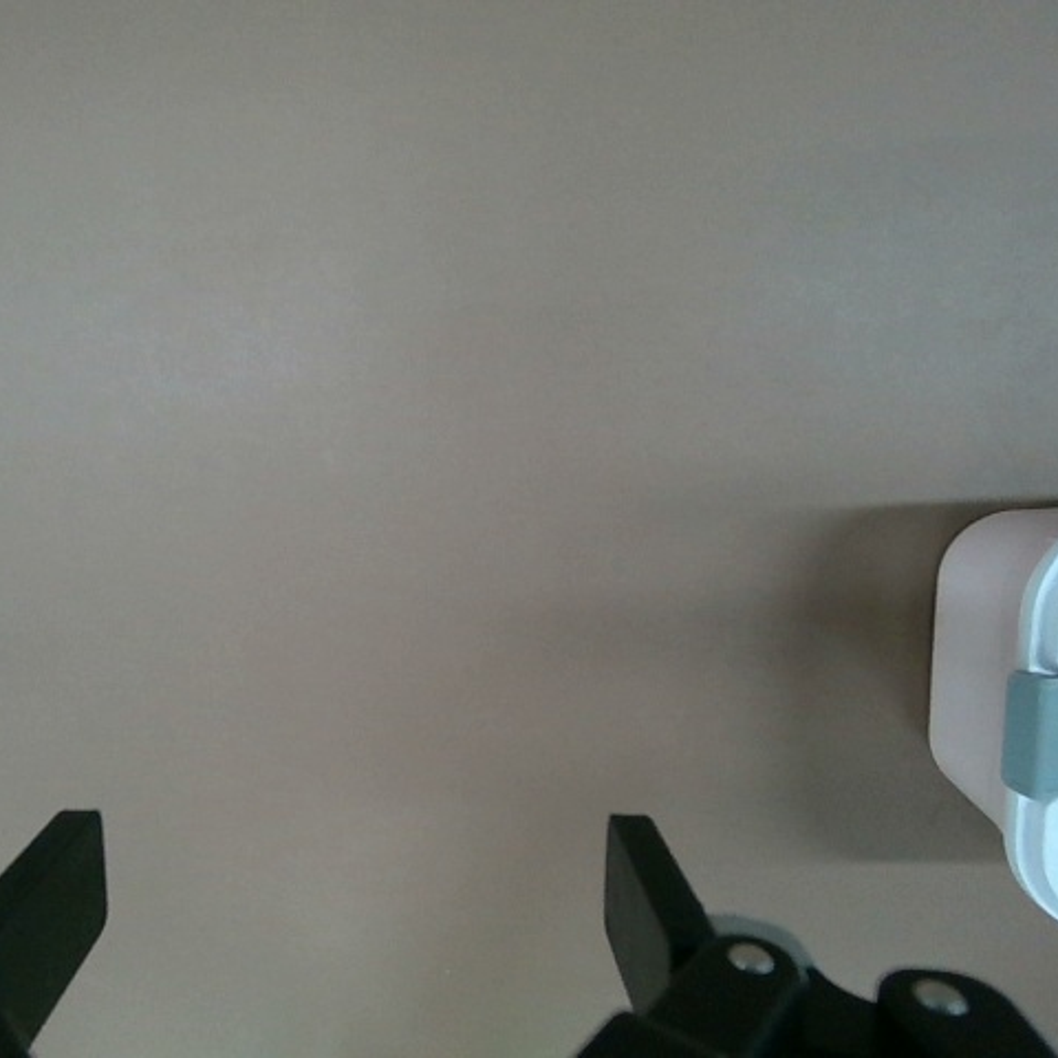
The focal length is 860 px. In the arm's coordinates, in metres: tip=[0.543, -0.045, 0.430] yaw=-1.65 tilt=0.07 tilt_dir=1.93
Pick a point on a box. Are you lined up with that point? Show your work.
Box: at (1032, 728)
Spot straight below the gripper: (434, 555)
Error right in the image ≈ 0.306 m
Error up in the image ≈ -0.070 m
Image right, in the arm's axes = (cos(yaw), sin(yaw)) = (cos(-1.65), sin(-1.65)) = (-0.079, -0.997)
Image up, in the arm's axes = (-sin(yaw), cos(yaw)) = (0.997, -0.079)
Move = error right × image right + error up × image up = 0.306 × (-0.079, -0.997) + (-0.070) × (0.997, -0.079) = (-0.094, -0.300) m
New position = tip + move = (0.543, -0.045) + (-0.094, -0.300) = (0.449, -0.345) m
Distance to move = √((-0.094)² + (-0.300)²) = 0.314 m
Lined up (within 0.02 m)? 0.314 ≥ 0.02, so no
